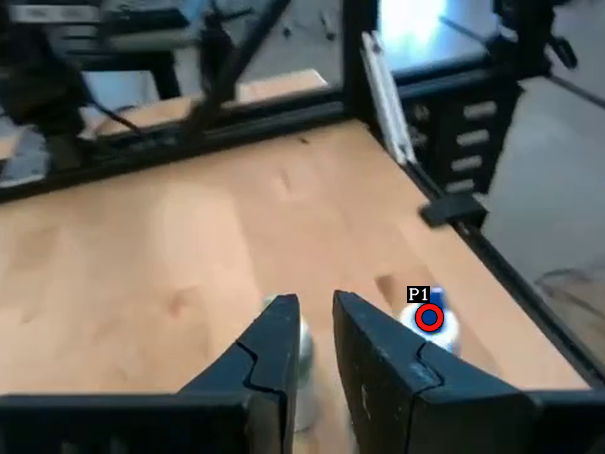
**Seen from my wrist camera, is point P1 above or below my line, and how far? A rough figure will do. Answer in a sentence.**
That's 46 millimeters down, gripper frame.

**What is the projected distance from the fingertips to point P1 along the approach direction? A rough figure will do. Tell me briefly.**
Around 67 millimeters to go.

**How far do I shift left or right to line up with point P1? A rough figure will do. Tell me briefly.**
Approximately 61 millimeters right.

